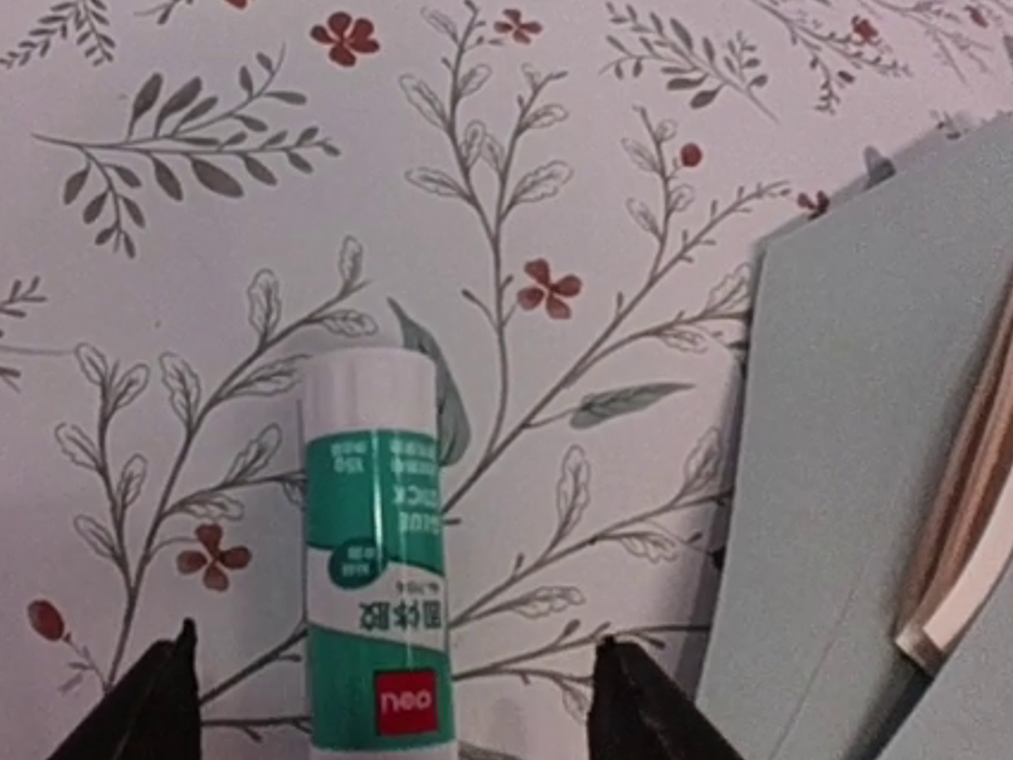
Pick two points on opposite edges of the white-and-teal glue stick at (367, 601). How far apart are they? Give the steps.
Actual size ≈ 2.2 cm
Edges: (306, 605), (447, 597)
Size in the image = √((447 - 306)² + (605 - 597)²) = 141 px
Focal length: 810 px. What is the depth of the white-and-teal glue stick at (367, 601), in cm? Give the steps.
Distance = focal length × actual size / size in the image = 810 × 2.2 / 141 = 12.6 cm
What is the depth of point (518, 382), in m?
0.160
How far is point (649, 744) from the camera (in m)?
0.070
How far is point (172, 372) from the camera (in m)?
0.152
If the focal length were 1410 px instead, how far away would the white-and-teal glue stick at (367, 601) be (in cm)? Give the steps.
Distance = focal length × actual size / size in the image = 1410 × 2.2 / 141 = 22.0 cm
